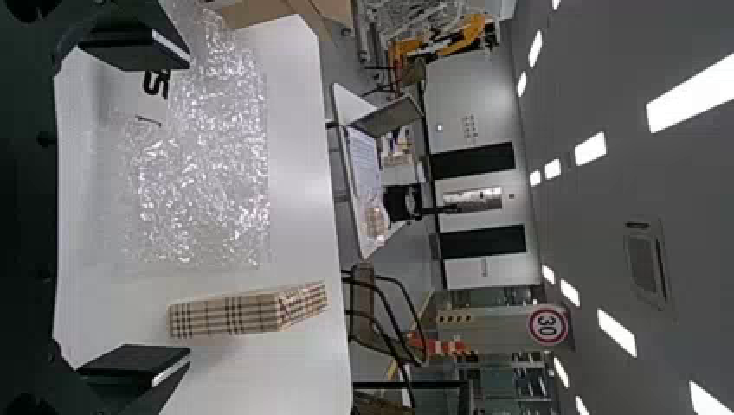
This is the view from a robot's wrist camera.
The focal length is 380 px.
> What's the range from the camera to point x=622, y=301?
178.1 in.
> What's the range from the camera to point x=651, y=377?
157.0 in.
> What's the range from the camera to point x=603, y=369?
218.7 in.
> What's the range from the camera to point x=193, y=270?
13.3 in.
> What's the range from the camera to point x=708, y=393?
118.5 in.
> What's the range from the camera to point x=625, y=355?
181.6 in.
